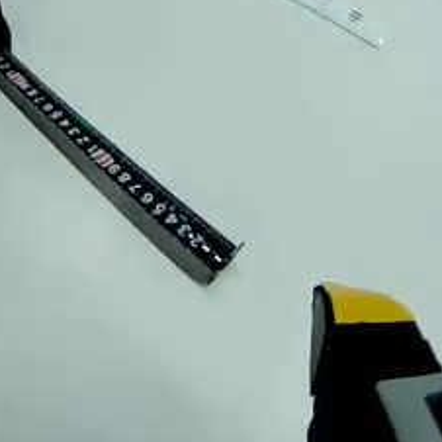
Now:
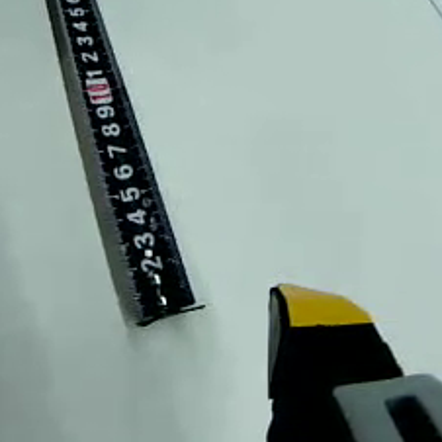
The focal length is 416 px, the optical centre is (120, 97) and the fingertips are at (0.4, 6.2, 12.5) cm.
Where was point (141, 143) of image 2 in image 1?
[148, 175]
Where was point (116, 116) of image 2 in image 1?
[122, 168]
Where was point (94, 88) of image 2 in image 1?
[98, 158]
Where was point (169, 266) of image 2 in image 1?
[208, 236]
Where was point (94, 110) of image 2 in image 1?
[107, 170]
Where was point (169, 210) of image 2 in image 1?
[188, 203]
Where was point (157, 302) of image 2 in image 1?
[215, 261]
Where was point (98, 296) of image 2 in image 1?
[173, 280]
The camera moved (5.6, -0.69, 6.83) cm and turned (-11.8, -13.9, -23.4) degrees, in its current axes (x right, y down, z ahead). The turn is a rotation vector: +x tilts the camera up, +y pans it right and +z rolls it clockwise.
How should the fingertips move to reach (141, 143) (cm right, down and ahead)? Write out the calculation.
Same point in image 1: (148, 175)
Lens distortion: small
Corrected for the turn = (148, 175) rotated by (11.8, 13.9, 23.4) degrees = (232, 117)
Disparity in x = 232 - 141 = 91 px
Pixels from centre = 232 - 120 = 112 px
Depth = (focal length * move right - pixels from centre * move ahead) / disparity = (416 * 5.6 - 112 * 6.83) / 91 = (2329.6 - 764.96) / 91 = 1564.64 / 91 = 17.2 cm
Right of the camera = (x - centre x) * depth / focal length = (141 - 120) * 17.2 / 416 = 0.9 cm
Down from the camera = (y - centre y) * depth / focal length = (143 - 97) * 17.2 / 416 = 1.9 cm
From the fingertips = (right, down, depth) - fingertips = (0.9, 1.9, 17.2) - (0.4, 6.2, 12.5) = (0.5, -4.3, 4.7) cm
Is that point where the fingertips would close? no
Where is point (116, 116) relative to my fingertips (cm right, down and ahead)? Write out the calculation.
Same point in image 1: (122, 168)
Lens distortion: small
Corrected for the turn = (122, 168) rotated by (11.8, 13.9, 23.4) degrees = (210, 100)
Disparity in x = 210 - 116 = 94 px
Pixels from centre = 210 - 120 = 90 px
Depth = (focal length * move right - pixels from centre * move ahead) / disparity = (416 * 5.6 - 90 * 6.83) / 94 = (2329.6 - 614.7) / 94 = 1714.9 / 94 = 18.2 cm
Right of the camera = (x - centre x) * depth / focal length = (116 - 120) * 18.2 / 416 = -0.2 cm
Down from the camera = (y - centre y) * depth / focal length = (116 - 97) * 18.2 / 416 = 0.8 cm
From the fingertips = (right, down, depth) - fingertips = (-0.2, 0.8, 18.2) - (0.4, 6.2, 12.5) = (-0.6, -5.4, 5.7) cm
Is that point where the fingertips would close? no
